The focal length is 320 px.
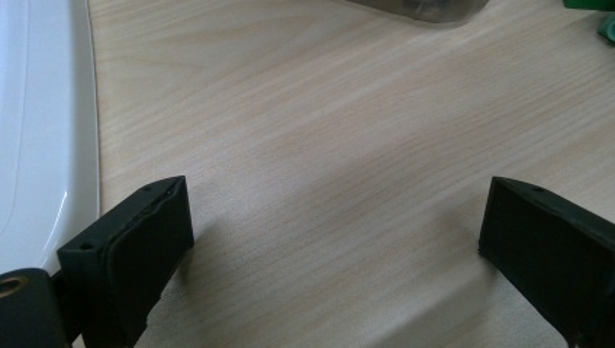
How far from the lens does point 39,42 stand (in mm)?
127

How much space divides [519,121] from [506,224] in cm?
6.2

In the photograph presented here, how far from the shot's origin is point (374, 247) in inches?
3.93

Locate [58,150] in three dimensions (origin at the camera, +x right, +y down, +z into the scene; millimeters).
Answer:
(-83, -8, 104)

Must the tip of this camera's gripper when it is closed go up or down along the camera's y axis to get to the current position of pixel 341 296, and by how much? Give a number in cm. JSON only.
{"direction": "down", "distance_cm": 2.9}

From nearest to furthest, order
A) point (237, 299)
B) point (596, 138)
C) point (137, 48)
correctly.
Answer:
1. point (237, 299)
2. point (596, 138)
3. point (137, 48)

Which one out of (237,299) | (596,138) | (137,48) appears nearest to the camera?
(237,299)

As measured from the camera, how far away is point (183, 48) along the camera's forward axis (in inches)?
5.50

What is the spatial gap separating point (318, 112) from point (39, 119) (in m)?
0.099

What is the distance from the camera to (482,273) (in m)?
0.096

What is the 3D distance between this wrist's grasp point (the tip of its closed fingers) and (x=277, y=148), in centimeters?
2.7

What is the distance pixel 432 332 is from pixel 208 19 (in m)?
0.156

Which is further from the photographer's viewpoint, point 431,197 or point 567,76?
point 567,76

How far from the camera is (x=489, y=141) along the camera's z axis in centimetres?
11.6

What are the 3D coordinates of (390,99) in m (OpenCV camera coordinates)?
(0.033, -0.030, 0.125)

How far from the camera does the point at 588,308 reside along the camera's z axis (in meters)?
0.059

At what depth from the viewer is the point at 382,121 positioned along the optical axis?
4.75 inches

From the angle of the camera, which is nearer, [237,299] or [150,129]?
[237,299]

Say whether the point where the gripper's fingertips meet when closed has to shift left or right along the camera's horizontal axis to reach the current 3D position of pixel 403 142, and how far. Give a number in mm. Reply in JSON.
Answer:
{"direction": "right", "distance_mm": 26}

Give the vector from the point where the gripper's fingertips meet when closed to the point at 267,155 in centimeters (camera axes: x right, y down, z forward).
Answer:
(-2.4, -1.4, 0.2)

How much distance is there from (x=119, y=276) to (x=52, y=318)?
0.039 feet

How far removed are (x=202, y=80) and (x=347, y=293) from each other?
0.331ft

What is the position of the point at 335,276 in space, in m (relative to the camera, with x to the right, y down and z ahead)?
(0.009, 0.031, 0.096)

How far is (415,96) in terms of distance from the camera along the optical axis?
0.412 ft

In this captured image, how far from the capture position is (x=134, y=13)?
0.151 metres

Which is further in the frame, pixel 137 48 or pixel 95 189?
pixel 137 48

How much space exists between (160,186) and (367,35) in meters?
0.110
